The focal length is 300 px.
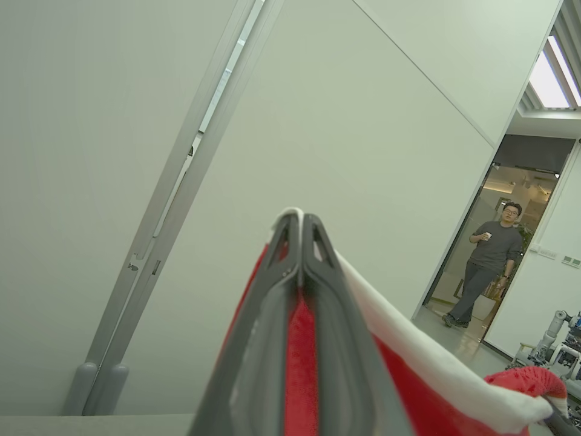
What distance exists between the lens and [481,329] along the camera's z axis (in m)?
3.83

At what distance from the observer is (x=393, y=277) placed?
1.04m

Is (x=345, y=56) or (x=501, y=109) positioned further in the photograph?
(x=501, y=109)

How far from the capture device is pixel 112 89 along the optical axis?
51.3 centimetres

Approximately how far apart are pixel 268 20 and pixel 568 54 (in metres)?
3.42

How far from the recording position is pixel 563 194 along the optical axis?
138.43 inches

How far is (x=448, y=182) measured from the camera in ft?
3.38

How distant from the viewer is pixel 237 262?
0.73 m

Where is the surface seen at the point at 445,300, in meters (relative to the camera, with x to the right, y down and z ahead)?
(2.153, 1.150, 4.140)

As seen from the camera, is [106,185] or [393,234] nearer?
[106,185]

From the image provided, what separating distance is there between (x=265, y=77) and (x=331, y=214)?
391mm

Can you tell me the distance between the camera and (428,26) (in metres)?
0.79

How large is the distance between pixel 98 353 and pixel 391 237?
0.85 m

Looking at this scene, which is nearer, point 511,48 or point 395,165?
point 395,165

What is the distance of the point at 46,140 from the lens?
49.0 centimetres

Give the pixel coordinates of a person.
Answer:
[486, 266]

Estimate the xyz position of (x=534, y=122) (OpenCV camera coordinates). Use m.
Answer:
(3.116, -1.216, 3.658)

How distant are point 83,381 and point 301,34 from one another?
89.2 centimetres
